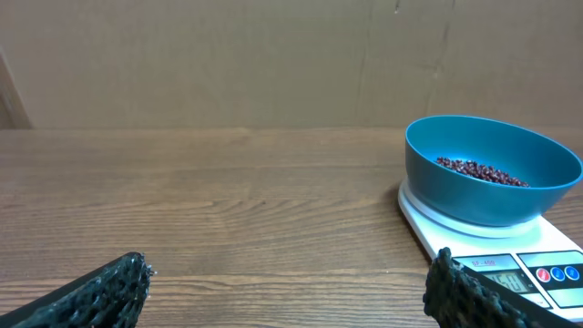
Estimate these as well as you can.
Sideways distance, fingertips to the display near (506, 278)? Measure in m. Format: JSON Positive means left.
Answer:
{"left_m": -0.199}
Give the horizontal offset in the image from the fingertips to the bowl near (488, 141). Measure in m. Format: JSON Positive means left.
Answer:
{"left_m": -0.256}
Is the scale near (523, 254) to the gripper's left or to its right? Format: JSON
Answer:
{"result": "right"}
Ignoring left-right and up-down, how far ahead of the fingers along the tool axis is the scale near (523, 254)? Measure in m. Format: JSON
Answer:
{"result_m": 0.152}
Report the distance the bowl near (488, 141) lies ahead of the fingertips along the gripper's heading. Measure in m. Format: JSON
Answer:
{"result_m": 0.288}
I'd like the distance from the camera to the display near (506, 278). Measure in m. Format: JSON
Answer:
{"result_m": 0.272}
